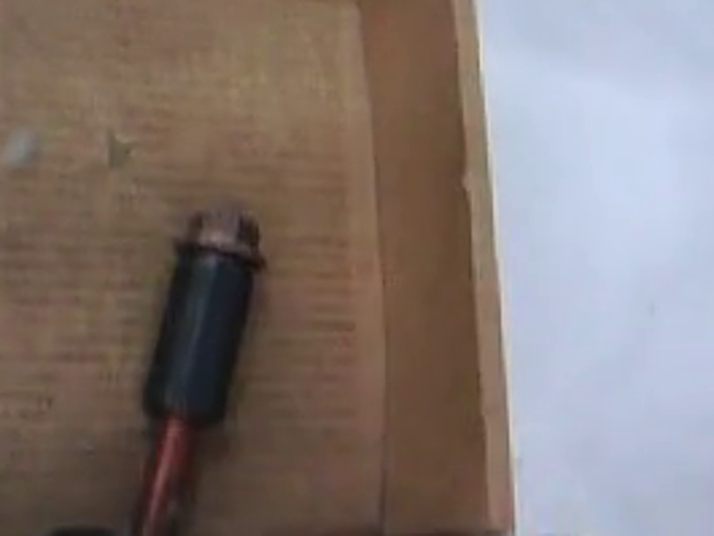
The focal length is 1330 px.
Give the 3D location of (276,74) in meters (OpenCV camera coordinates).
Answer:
(-0.019, -0.046, 0.312)

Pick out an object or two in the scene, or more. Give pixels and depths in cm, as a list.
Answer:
- cardboard box (435,222): 29.0 cm

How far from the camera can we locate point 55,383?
27.5 cm

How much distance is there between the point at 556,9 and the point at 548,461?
0.12 meters

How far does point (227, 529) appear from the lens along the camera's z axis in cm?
28.2

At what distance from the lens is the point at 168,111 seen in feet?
0.98

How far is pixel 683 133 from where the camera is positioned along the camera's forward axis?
0.35 metres

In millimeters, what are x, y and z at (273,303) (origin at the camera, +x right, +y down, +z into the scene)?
(-19, 8, 298)

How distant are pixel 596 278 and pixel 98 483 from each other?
13.5 centimetres

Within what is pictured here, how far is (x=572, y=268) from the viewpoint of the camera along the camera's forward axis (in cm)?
33.2

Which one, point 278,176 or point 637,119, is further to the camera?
point 637,119

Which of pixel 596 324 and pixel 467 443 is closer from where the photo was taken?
pixel 467 443

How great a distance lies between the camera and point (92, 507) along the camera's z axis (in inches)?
10.73

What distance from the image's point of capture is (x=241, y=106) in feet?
1.01

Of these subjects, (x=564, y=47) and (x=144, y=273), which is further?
(x=564, y=47)

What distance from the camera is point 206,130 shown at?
302mm

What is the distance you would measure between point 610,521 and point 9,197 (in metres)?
0.16

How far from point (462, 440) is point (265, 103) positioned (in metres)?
0.09
